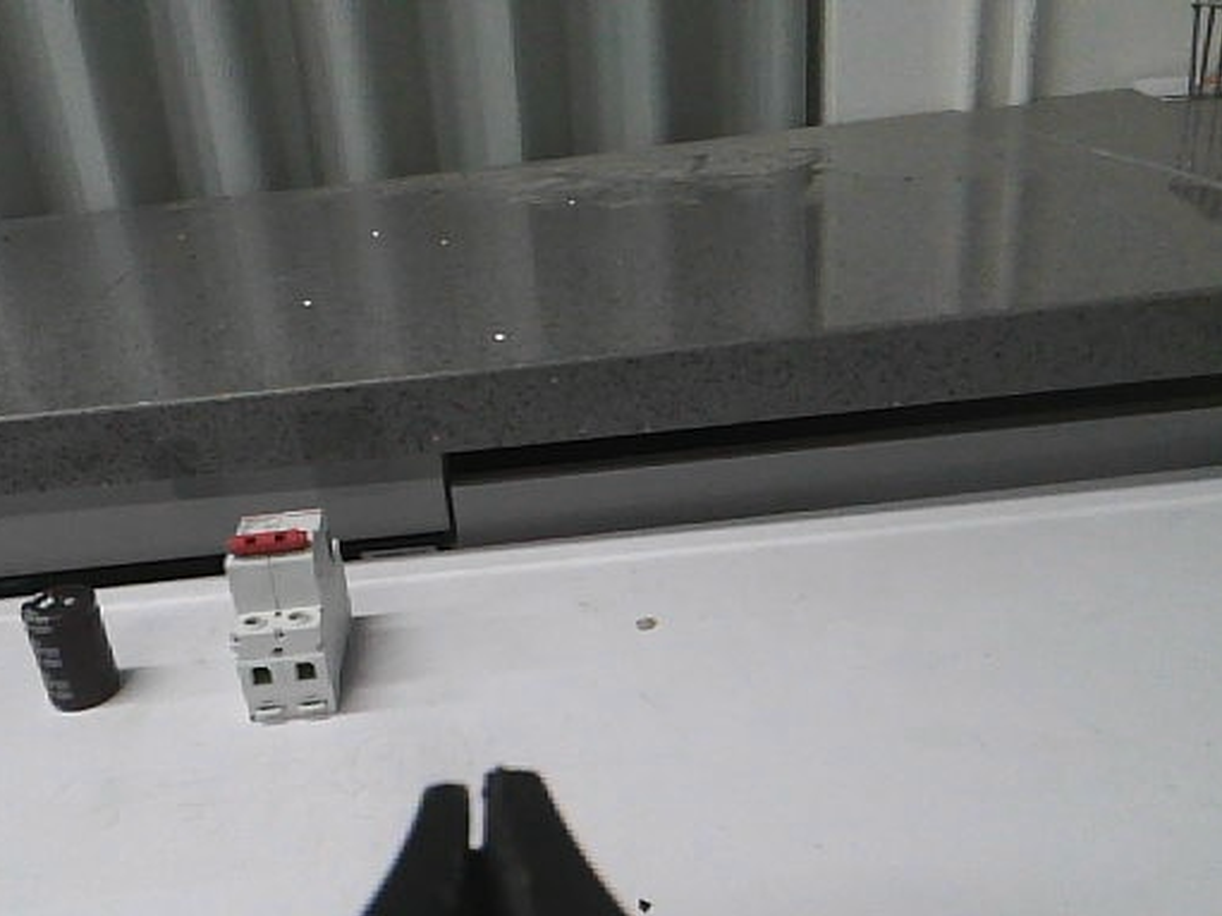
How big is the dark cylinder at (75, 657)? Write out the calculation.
Physical size ~ 5.2 cm
Edges: (53, 589), (92, 707)
Size in pixels = sqrt((92 - 53)**2 + (707 - 589)**2) = 124 px
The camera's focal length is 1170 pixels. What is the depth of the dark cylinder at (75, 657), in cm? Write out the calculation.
Depth = focal length * physical size / size in pixels = 1170 * 5.2 / 124 = 49.1 cm
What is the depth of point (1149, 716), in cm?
41.3
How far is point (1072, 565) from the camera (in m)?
0.508
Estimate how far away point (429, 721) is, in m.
0.460
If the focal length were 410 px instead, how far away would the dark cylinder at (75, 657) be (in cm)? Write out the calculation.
Depth = focal length * physical size / size in pixels = 410 * 5.2 / 124 = 17.2 cm
